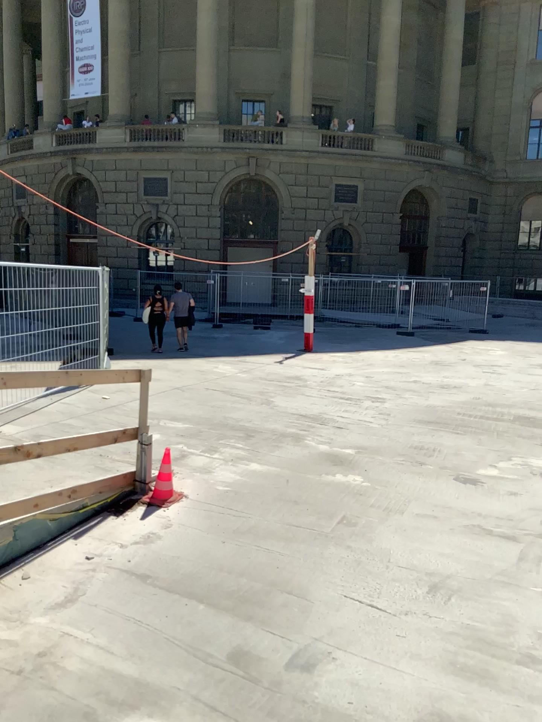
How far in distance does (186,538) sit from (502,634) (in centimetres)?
232

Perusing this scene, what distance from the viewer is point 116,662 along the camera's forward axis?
328 cm

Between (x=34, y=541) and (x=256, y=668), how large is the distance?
2.13 metres

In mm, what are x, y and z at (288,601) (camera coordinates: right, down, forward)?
(101, 1557, 3855)

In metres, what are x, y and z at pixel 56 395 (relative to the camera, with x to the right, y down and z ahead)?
(-1.60, 0.27, 4.45)

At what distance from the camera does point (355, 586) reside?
4027 mm

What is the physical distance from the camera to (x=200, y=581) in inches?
160

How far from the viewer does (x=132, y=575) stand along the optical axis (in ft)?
13.7

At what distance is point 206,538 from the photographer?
4637 millimetres

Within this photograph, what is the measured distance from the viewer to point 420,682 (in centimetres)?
315

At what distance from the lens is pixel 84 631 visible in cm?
357

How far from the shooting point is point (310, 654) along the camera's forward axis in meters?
3.35

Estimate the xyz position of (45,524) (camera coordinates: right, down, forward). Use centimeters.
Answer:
(-173, 126, 457)

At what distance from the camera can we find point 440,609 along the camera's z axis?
3.79m
